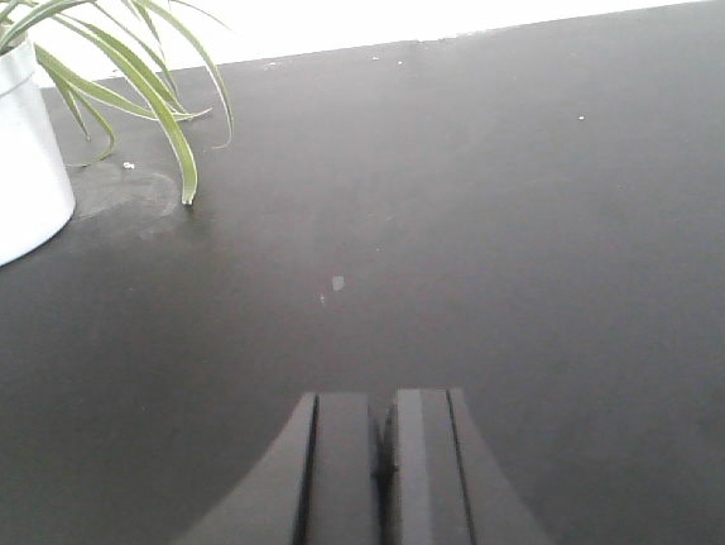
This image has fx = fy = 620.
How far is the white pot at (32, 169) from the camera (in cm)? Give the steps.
Physical size ≈ 14.2 cm
Edge pixels: (32, 44), (32, 249)
Size in pixels = 249 − 44 = 205 px
Depth = focal length × physical size ÷ size in pixels = 620 × 14.2 ÷ 205 = 42.9 cm
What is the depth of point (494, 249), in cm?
38.2
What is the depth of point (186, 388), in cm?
32.0
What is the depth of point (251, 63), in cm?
76.1
